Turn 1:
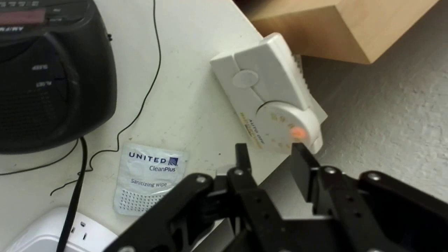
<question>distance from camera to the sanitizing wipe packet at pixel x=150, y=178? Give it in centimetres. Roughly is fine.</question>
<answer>26 centimetres</answer>
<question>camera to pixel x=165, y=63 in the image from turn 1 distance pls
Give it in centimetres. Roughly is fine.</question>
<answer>23 centimetres</answer>
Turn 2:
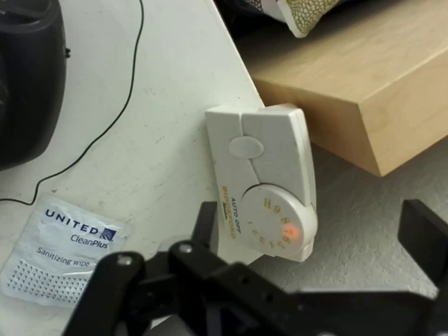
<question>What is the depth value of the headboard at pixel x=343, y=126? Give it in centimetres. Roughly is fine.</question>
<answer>20 centimetres</answer>
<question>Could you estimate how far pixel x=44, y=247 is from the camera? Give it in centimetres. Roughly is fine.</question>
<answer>24 centimetres</answer>
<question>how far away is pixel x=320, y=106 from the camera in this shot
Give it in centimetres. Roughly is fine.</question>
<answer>22 centimetres</answer>
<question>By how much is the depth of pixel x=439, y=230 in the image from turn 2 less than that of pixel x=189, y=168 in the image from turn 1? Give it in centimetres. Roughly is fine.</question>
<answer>15 centimetres</answer>
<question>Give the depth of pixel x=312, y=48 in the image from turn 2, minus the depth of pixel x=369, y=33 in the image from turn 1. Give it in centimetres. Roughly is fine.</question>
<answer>14 centimetres</answer>
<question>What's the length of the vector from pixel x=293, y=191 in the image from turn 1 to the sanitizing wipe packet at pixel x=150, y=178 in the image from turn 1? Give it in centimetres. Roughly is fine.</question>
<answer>17 centimetres</answer>
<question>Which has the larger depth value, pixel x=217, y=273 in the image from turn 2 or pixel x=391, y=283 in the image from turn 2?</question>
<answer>Pixel x=391, y=283 in the image from turn 2</answer>
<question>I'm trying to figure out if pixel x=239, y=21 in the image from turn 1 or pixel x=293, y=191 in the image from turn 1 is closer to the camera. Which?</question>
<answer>Pixel x=239, y=21 in the image from turn 1</answer>
